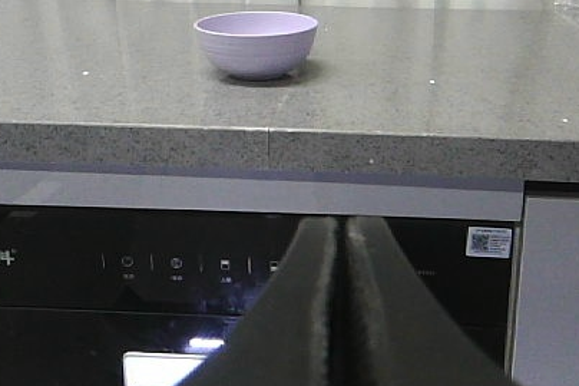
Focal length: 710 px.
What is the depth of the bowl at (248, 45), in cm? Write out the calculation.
True span ~ 11.3 cm
Edge pixels: (202, 45), (311, 45)
Span in the image = 311 - 202 = 109 px
Depth = focal length * true span / span in the image = 710 * 11.3 / 109 = 73.6 cm
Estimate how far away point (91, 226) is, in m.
0.680
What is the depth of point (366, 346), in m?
0.087
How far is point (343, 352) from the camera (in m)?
0.113
